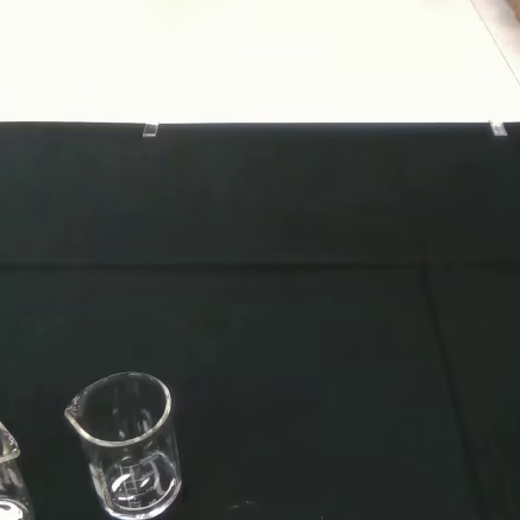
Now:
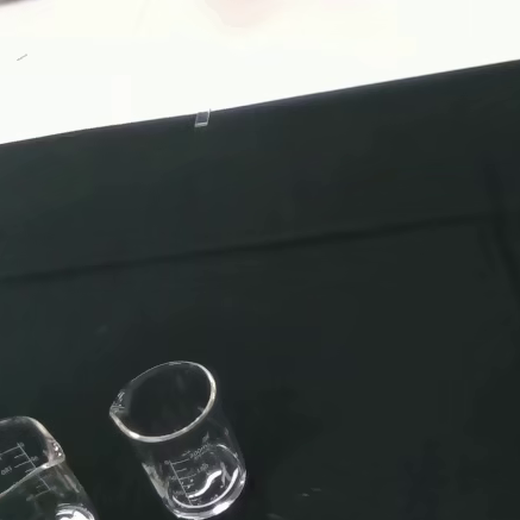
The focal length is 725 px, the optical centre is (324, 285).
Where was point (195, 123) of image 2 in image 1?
[143, 133]
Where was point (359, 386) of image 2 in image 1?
[291, 409]
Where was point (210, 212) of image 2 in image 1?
[155, 225]
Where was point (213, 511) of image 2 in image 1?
[149, 514]
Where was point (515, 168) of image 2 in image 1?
[442, 224]
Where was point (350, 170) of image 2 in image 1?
[292, 204]
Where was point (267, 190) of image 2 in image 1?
[212, 212]
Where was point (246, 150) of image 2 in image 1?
[194, 169]
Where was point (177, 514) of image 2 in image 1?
[112, 514]
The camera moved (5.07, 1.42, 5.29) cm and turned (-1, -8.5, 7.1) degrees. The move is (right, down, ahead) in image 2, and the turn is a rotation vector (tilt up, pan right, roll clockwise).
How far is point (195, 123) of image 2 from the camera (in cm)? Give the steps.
In image 1: (143, 133)
Lens distortion: small
With the camera's turn undone = (143, 133) rotated by (1, 8.5, -7.1) degrees = (236, 141)
Disparity in x = 236 - 195 = 41 px
Pixels from centre = 236 - 324 = -88 px
Depth = (focal length · move right - pixels from centre · move ahead) / disparity = (725 · 5.07 - (-88) · 5.29) / 41 = (3675.75 - (-465.52)) / 41 = 4141.27 / 41 = 101.0 cm
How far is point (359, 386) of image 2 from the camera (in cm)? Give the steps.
In image 1: (291, 409)
Lens distortion: small
With the camera's turn undone = (291, 409) rotated by (1, 8.5, -7.1) degrees = (413, 393)
Disparity in x = 413 - 359 = 54 px
Pixels from centre = 413 - 324 = 89 px
Depth = (focal length · move right - pixels from centre · move ahead) / disparity = (725 · 5.07 - 89 · 5.29) / 54 = (3675.75 - 470.81) / 54 = 3204.94 / 54 = 59.4 cm
